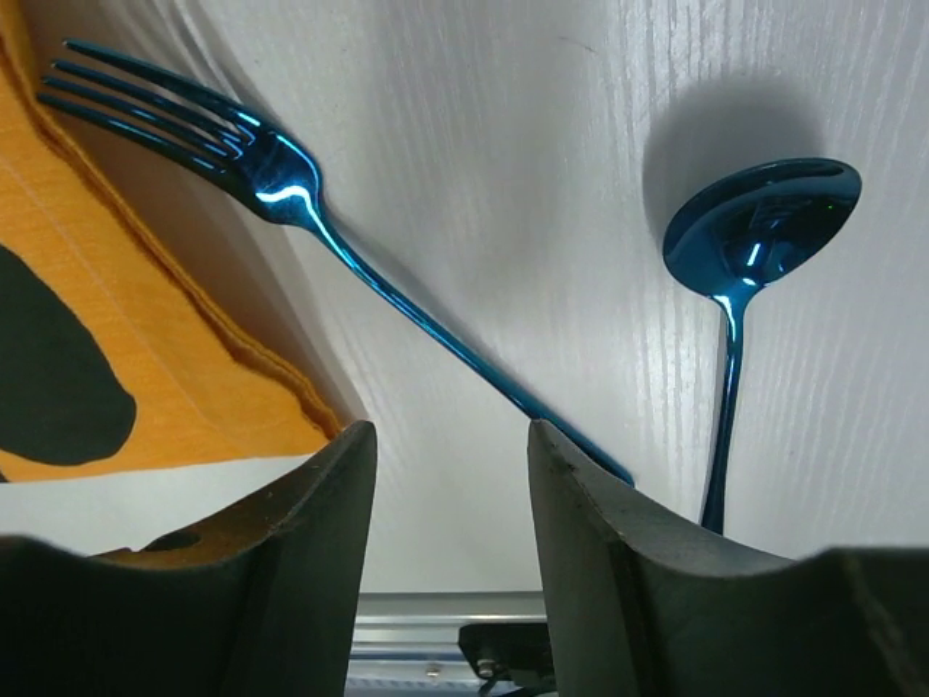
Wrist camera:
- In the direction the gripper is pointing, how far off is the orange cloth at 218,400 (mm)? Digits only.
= 34
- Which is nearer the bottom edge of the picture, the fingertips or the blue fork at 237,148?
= the fingertips
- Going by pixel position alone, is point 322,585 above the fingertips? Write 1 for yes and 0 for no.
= 0
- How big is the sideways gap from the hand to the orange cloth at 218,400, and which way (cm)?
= left 8.1
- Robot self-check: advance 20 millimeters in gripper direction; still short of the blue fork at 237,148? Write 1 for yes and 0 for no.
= 1
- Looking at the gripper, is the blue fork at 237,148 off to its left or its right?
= left
